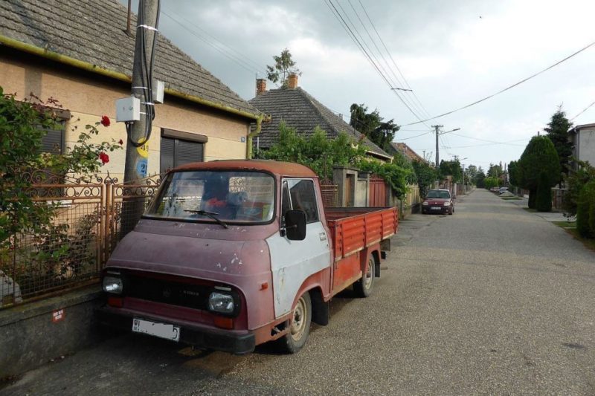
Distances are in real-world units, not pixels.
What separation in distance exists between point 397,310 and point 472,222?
50.8 feet

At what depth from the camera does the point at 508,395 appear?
3.54 metres

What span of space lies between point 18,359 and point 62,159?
2.08 meters

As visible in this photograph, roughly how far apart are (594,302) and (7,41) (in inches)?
354

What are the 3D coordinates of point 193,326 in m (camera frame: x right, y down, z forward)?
(-0.86, 1.06, 3.52)

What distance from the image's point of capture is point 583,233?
14.4 m

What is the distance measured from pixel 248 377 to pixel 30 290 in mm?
2276

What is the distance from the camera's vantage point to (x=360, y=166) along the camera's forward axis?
17.6m

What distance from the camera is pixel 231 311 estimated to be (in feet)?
11.1

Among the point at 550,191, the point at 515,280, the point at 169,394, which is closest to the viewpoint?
the point at 169,394

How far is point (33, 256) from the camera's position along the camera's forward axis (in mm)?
4105

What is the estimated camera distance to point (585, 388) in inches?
145

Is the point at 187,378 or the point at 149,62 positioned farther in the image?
the point at 149,62

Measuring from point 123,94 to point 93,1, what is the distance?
318 cm

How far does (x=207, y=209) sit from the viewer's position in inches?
164

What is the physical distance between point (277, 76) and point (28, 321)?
3942 centimetres

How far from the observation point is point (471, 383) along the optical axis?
3.75 meters

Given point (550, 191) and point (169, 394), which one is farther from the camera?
point (550, 191)

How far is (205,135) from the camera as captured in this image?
9297 mm

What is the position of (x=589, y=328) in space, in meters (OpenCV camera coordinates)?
(3.62, 1.62, 5.27)

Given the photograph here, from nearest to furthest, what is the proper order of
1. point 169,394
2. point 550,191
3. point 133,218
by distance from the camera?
point 169,394
point 133,218
point 550,191

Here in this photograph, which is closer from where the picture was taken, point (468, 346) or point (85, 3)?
point (468, 346)

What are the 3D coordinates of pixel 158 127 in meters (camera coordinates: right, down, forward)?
(-2.66, -1.35, 8.11)
